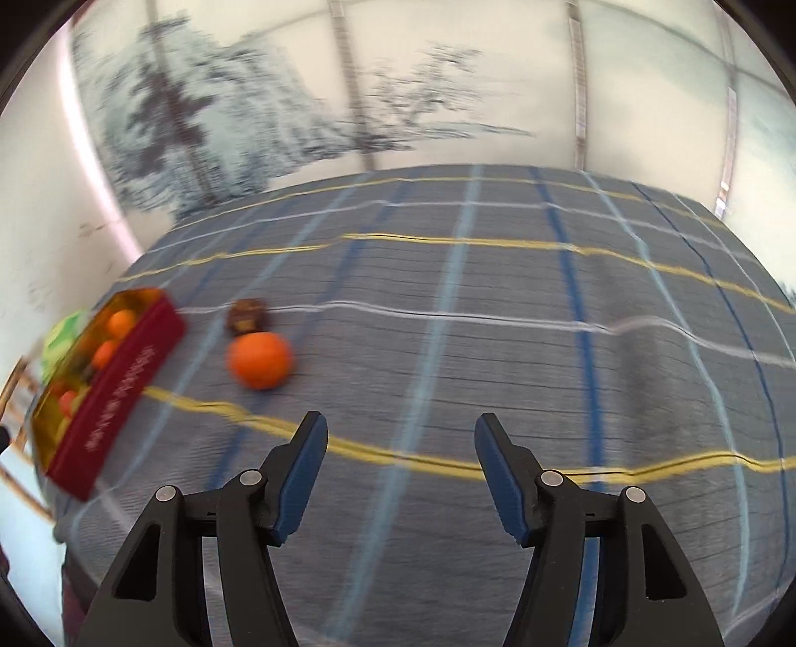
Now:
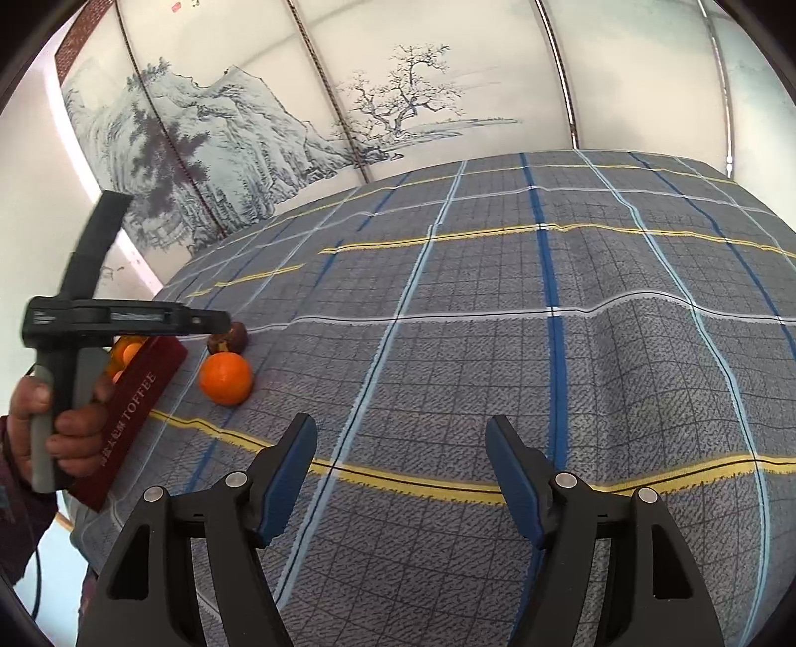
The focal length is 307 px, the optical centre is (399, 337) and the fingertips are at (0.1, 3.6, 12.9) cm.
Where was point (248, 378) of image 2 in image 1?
[288, 362]
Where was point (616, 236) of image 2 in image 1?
[628, 265]
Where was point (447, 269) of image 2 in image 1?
[481, 273]
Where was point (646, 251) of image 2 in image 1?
[653, 283]
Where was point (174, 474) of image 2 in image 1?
[194, 465]
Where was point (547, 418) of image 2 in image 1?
[583, 415]
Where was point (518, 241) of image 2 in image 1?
[544, 256]
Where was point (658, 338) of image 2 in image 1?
[665, 358]
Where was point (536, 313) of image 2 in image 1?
[567, 326]
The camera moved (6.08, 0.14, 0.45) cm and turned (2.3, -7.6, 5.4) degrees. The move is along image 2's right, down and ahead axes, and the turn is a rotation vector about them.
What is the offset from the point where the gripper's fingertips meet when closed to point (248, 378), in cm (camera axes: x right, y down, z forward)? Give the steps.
Same point in image 1: (288, 362)
Lens distortion: too large to triangulate
Depth ≈ 19.7 cm
Right of the camera ≈ -10.7 cm
Down from the camera ≈ 2.9 cm
From the fingertips = (right, down, depth) - fingertips = (-10.7, 2.9, 19.7) - (0.1, 3.6, 12.9) = (-10.8, -0.7, 6.8) cm
Between the fingers? no
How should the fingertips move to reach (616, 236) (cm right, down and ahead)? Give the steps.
Same point in image 1: (628, 265)
Lens distortion: too large to triangulate
Depth ≈ 20.2 cm
Right of the camera ≈ 18.5 cm
Down from the camera ≈ -8.6 cm
From the fingertips = (right, down, depth) - fingertips = (18.5, -8.6, 20.2) - (0.1, 3.6, 12.9) = (18.4, -12.2, 7.3) cm
Between the fingers? no
